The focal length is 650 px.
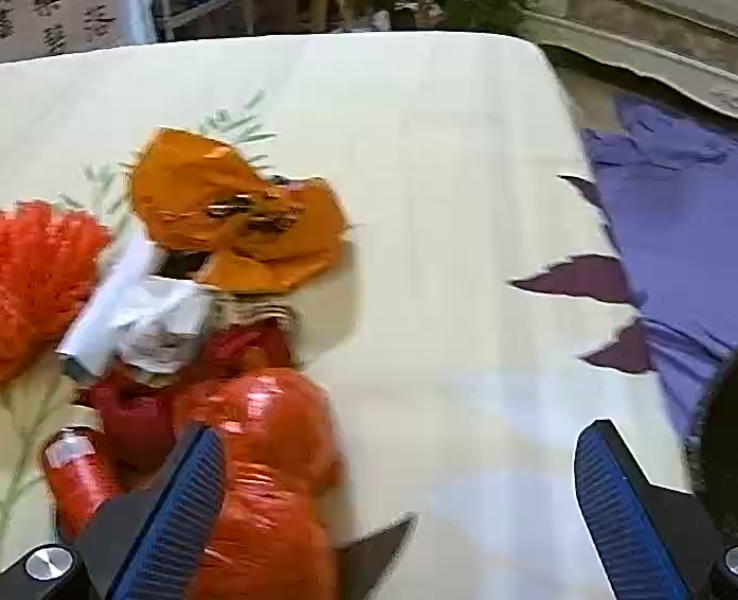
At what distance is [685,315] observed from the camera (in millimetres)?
1046

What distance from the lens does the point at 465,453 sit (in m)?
0.195

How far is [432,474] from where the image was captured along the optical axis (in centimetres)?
19.1

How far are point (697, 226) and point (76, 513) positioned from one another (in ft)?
4.310

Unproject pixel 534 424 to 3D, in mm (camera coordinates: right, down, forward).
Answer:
(52, 40, 201)

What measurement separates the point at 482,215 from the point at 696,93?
4.940ft

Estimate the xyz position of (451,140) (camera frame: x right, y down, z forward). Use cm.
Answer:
(4.2, -8.1, 32.5)

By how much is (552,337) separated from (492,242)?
56 millimetres

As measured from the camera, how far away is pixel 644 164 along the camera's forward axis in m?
1.384

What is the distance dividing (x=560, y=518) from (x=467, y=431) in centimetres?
4.1

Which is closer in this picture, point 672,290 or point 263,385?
point 263,385

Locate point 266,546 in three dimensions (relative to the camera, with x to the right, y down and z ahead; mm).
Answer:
(-23, 55, 137)

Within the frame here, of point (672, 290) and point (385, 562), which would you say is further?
point (672, 290)

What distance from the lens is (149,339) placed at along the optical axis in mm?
198

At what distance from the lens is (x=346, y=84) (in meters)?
0.378

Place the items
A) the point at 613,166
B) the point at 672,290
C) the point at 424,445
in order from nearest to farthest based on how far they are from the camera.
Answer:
the point at 424,445
the point at 672,290
the point at 613,166

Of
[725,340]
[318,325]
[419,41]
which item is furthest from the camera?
[725,340]

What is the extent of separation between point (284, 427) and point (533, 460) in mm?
78

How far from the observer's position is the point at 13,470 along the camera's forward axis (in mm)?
195

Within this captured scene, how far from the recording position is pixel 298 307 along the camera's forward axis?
0.245 metres

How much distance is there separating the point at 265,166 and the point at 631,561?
27.1cm

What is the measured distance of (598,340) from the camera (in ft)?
0.728

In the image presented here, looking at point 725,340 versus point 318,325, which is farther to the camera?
point 725,340
